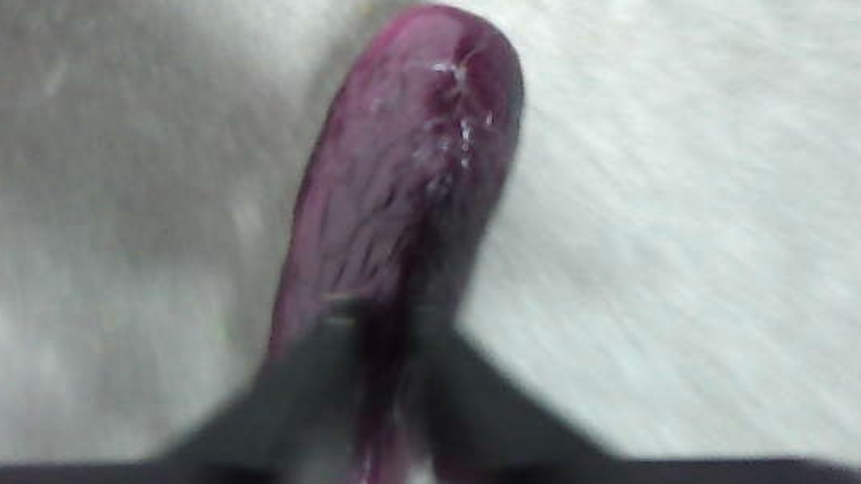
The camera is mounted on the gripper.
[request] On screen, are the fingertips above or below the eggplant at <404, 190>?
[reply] Below.
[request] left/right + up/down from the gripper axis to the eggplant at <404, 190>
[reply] 0.4 cm right, 2.0 cm up.
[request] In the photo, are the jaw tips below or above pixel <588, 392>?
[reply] Above.
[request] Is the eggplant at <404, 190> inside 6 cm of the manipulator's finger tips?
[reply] Yes.
